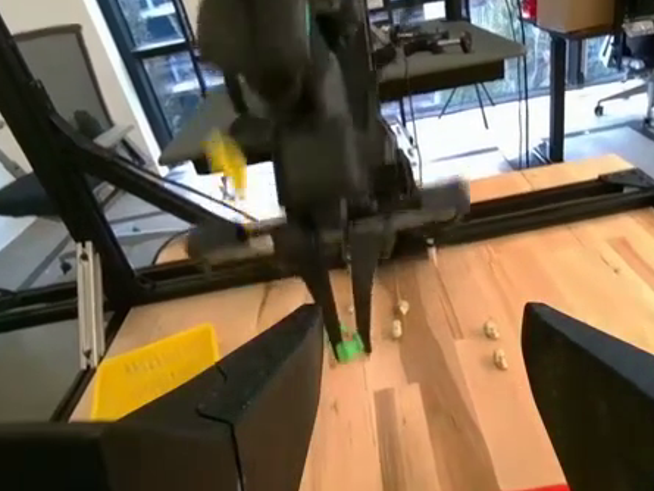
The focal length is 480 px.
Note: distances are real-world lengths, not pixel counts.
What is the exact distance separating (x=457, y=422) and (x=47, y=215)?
7.335 ft

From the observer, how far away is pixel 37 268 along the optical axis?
288.2 cm

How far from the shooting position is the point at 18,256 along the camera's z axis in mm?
3045

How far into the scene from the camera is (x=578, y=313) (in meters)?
0.470

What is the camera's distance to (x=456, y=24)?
3.820 ft

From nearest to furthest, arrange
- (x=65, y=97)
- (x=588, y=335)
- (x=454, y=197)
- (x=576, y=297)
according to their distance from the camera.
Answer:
(x=588, y=335) < (x=454, y=197) < (x=576, y=297) < (x=65, y=97)

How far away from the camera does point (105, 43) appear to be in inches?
120.80

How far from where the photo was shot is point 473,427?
392 mm

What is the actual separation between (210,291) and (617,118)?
3263 millimetres

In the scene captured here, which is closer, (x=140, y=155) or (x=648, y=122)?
(x=140, y=155)

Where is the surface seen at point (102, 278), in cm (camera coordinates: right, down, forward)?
(-28.4, 4.2, 64.6)

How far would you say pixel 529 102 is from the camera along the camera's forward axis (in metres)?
3.170

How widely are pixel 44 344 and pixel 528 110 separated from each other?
3157 millimetres

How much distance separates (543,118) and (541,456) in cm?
310.4

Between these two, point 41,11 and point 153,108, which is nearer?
point 41,11

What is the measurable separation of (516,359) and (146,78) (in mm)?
3529

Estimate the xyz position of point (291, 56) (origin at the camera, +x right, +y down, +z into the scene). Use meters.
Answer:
(-0.015, -0.086, 0.220)

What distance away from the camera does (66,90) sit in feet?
7.233

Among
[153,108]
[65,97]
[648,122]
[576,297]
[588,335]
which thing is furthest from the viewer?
[153,108]

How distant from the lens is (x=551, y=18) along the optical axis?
2072mm

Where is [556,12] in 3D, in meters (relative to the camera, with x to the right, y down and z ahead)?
(1.032, -1.053, 2.016)

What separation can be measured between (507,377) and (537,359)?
0.371m

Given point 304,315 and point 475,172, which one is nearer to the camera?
point 304,315
